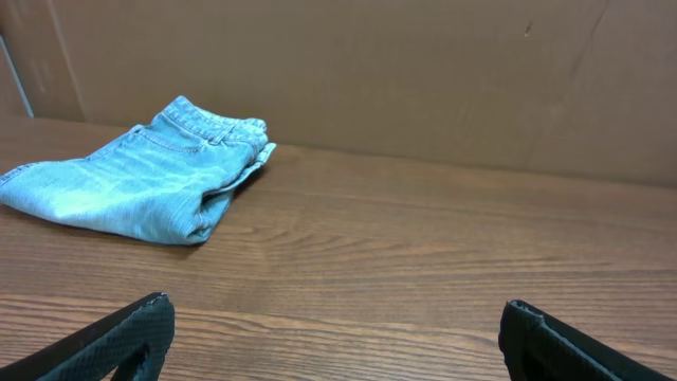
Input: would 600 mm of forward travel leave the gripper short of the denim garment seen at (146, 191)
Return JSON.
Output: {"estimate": false}
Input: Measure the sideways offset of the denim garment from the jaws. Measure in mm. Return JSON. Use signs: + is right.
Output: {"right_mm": -213}
